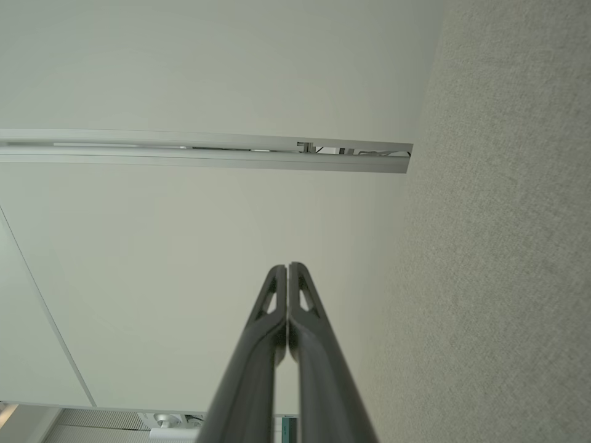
What's the z-distance of the surface at (109,40) from the camera? Measure in centimetres.
59.1
Estimate depth: the surface at (120,368). Measure in centimetres.
92.6
Depth-wise, the surface at (219,272) or the surface at (82,80): which comes first?
surface at (82,80)
Going by depth from the camera, is the surface at (226,221) the nearer one relative to the surface at (476,144)? Write 1 for yes and 0 for no.
0
What's the z-distance of the surface at (476,269) from the camera? Measure in centimetres.
21.1
Could you work out the distance between the surface at (219,272) and the surface at (476,269)? Measure in centimetres.
67.5
Using depth, how far is the surface at (120,368) from the surface at (476,144)? Measure in centimetres.
112.4
